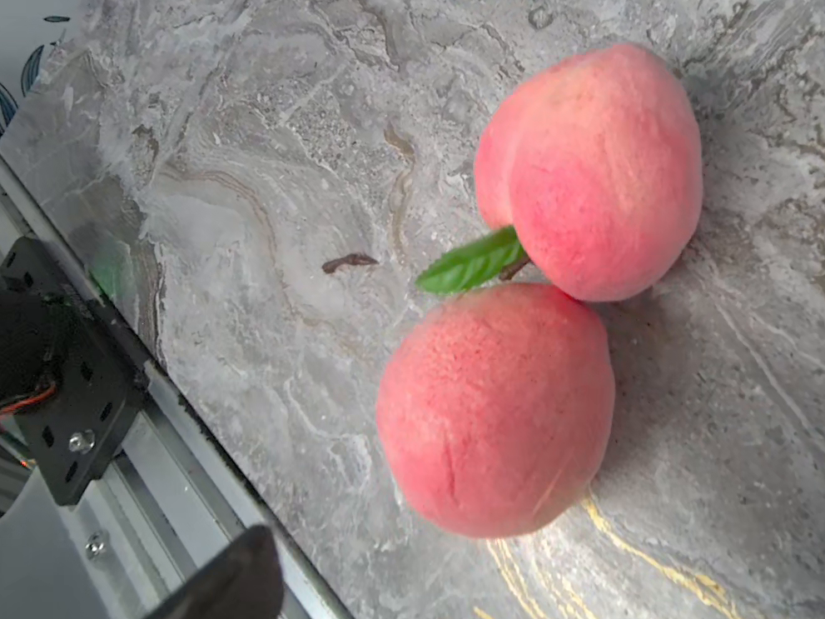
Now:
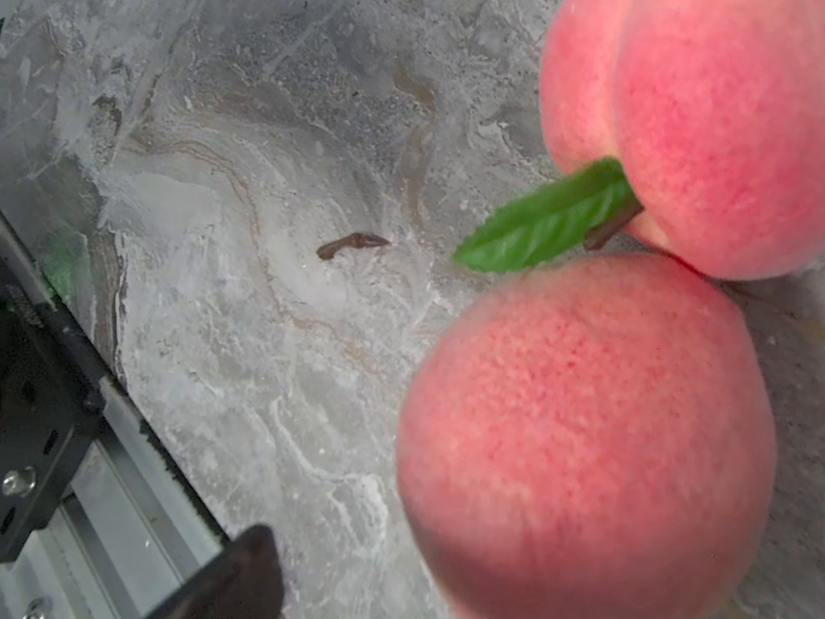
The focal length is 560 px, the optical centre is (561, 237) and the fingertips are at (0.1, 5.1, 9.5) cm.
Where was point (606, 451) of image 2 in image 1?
[492, 400]
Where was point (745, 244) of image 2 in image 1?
[586, 282]
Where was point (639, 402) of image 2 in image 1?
[514, 373]
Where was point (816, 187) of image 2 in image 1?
[619, 252]
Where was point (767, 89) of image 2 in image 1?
[585, 199]
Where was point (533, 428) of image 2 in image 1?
[453, 387]
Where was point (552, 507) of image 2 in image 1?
[461, 431]
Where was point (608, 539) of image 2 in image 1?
[493, 450]
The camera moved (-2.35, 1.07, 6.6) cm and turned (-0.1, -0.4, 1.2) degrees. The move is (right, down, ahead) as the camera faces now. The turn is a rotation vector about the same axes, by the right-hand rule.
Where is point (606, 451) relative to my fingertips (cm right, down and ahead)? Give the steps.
Match in image 1: (492, 400)
Lens distortion: small
Corrected for the turn = (492, 400) rotated by (0.1, 0.4, -1.2) degrees = (499, 400)
Shift in x = 499 - 606 = -107 px
Pixels from centre = 499 - 561 = -62 px
Depth = (focal length * move right - pixels from centre * move ahead) / shift = (560 * (-2.35) - (-62) * 6.6) / (-107) = (-1316 - (-409.2)) / (-107) = -906.8 / (-107) = 8.5 cm
Right of the camera: about 0.7 cm
Down from the camera: about 3.0 cm
Offset = (right, down, depth) - fingertips = (0.7, 3.0, 8.5) - (0.1, 5.1, 9.5) = (0.6, -2.1, -1.0) cm
If I closed now, would that point be between the fingertips? no
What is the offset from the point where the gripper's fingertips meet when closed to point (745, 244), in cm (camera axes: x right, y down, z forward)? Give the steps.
Match in image 1: (586, 282)
Lens distortion: small
Corrected for the turn = (586, 282) rotated by (0.1, 0.4, -1.2) degrees = (591, 280)
Shift in x = 591 - 745 = -154 px
Pixels from centre = 591 - 561 = 30 px
Depth = (focal length * move right - pixels from centre * move ahead) / shift = (560 * (-2.35) - 30 * 6.6) / (-154) = (-1316 - 198) / (-154) = -1514 / (-154) = 9.8 cm
Right of the camera = (x - centre x) * depth / focal length = (745 - 561) * 9.8 / 560 = 3.2 cm
Down from the camera = (y - centre y) * depth / focal length = (244 - 237) * 9.8 / 560 = 0.1 cm
Offset = (right, down, depth) - fingertips = (3.2, 0.1, 9.8) - (0.1, 5.1, 9.5) = (3.1, -5.0, 0.3) cm
If I closed now, would that point be between the fingertips? no
